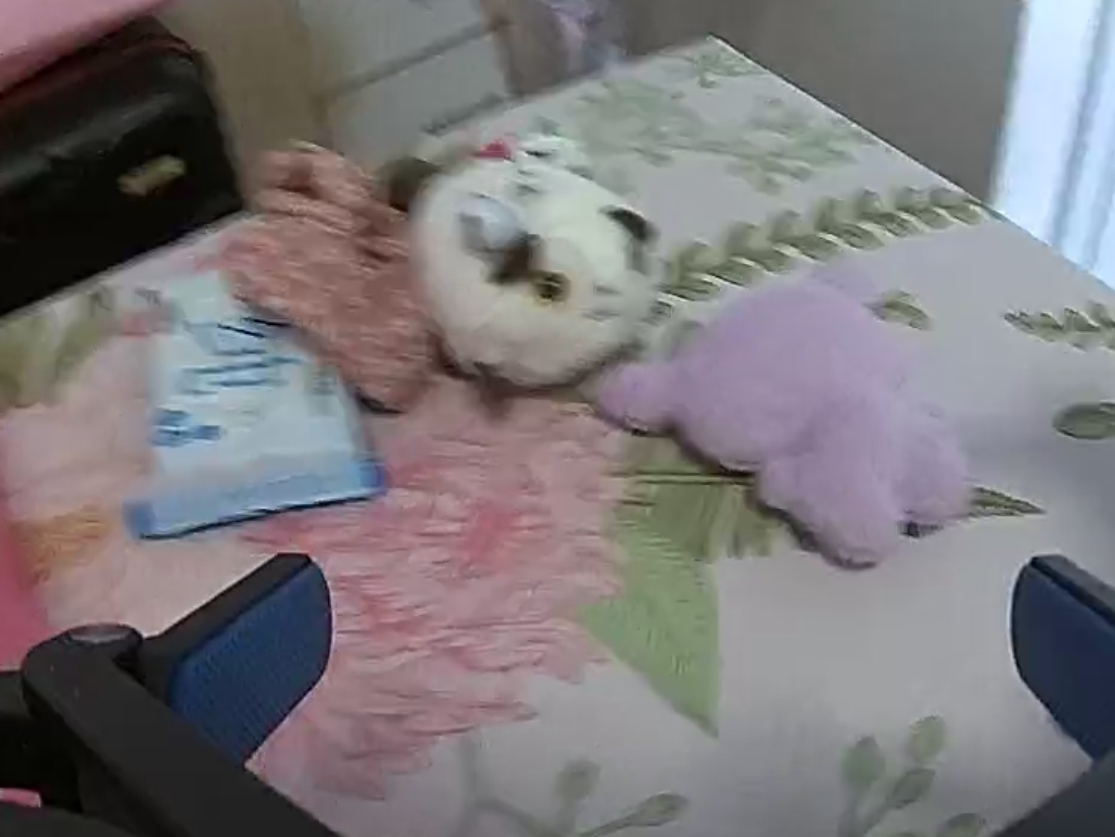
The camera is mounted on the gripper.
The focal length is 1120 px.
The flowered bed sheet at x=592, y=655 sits 0.31 m from the camera.
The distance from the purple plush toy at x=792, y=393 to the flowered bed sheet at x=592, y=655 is 0.10 m.
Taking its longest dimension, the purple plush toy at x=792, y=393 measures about 0.10 m.
